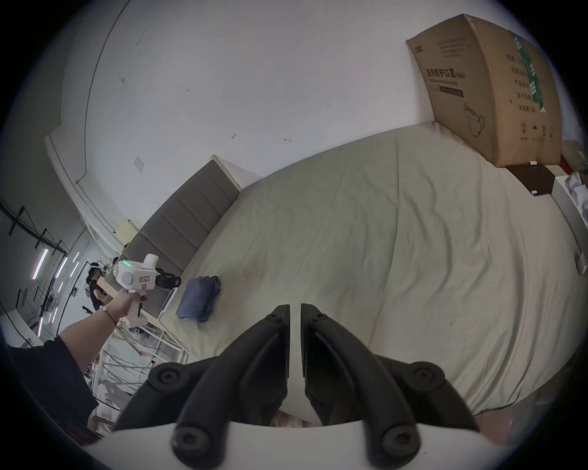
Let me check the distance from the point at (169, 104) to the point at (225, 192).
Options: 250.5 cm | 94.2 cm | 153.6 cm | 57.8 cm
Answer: 94.2 cm
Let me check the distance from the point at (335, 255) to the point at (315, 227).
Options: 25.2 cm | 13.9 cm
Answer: 13.9 cm
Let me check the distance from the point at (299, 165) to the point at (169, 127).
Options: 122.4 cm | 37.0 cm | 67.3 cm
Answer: 122.4 cm
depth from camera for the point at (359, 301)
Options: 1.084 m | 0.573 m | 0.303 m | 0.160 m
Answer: 0.303 m
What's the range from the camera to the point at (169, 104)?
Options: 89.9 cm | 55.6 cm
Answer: 89.9 cm
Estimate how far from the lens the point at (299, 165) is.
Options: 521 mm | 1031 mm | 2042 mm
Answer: 1031 mm
